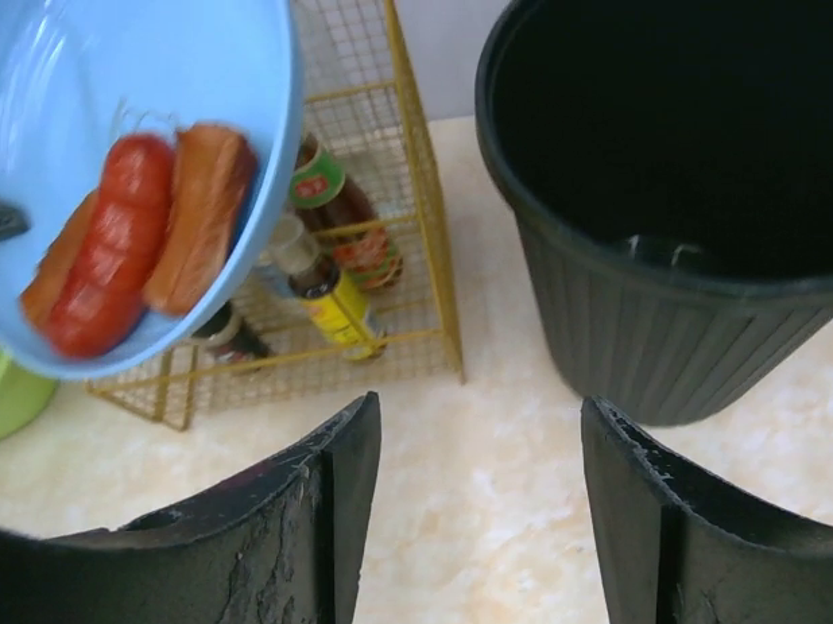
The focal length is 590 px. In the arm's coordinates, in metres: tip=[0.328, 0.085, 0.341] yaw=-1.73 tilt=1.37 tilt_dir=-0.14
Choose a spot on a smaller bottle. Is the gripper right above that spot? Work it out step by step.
Smaller bottle: at (337, 306)
Where the gripper would land: (539, 565)
Gap right in the image ≈ -0.128 m
Gap up in the image ≈ 0.155 m
Image right, in the arm's axes = (cos(yaw), sin(yaw)) = (cos(-1.73), sin(-1.73)) = (-0.159, -0.987)
Image up, in the arm's axes = (-sin(yaw), cos(yaw)) = (0.987, -0.159)
Move = gap right · image right + gap up · image up = -0.128 · (-0.159, -0.987) + 0.155 · (0.987, -0.159) = (0.173, 0.102) m
New position = tip + move = (0.328, 0.085) + (0.173, 0.102) = (0.501, 0.187) m
Length of the move = √(0.173² + 0.102²) = 0.201 m
Lined up (within 0.02 m)? 0.201 ≥ 0.02, so no
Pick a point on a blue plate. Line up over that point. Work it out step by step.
Blue plate: at (84, 70)
Where the gripper would land: (539, 565)
Gap right in the image ≈ -0.183 m
Gap up in the image ≈ 0.173 m
Image right, in the arm's axes = (cos(yaw), sin(yaw)) = (cos(-1.73), sin(-1.73)) = (-0.159, -0.987)
Image up, in the arm's axes = (-sin(yaw), cos(yaw)) = (0.987, -0.159)
Move = gap right · image right + gap up · image up = -0.183 · (-0.159, -0.987) + 0.173 · (0.987, -0.159) = (0.200, 0.153) m
New position = tip + move = (0.328, 0.085) + (0.200, 0.153) = (0.528, 0.238) m
Length of the move = √(0.200² + 0.153²) = 0.252 m
Lined up before the move (within 0.02 m)? 0.252 ≥ 0.02, so no
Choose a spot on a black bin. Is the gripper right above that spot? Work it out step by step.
Black bin: at (774, 135)
Where the gripper would land: (539, 565)
Gap right in the image ≈ 0.175 m
Gap up in the image ≈ 0.245 m
Image right, in the arm's axes = (cos(yaw), sin(yaw)) = (cos(-1.73), sin(-1.73)) = (-0.159, -0.987)
Image up, in the arm's axes = (-sin(yaw), cos(yaw)) = (0.987, -0.159)
Move = gap right · image right + gap up · image up = 0.175 · (-0.159, -0.987) + 0.245 · (0.987, -0.159) = (0.214, -0.212) m
New position = tip + move = (0.328, 0.085) + (0.214, -0.212) = (0.542, -0.127) m
Length of the move = √(0.214² + (-0.212)²) = 0.301 m
Lined up (within 0.02 m)? 0.301 ≥ 0.02, so no
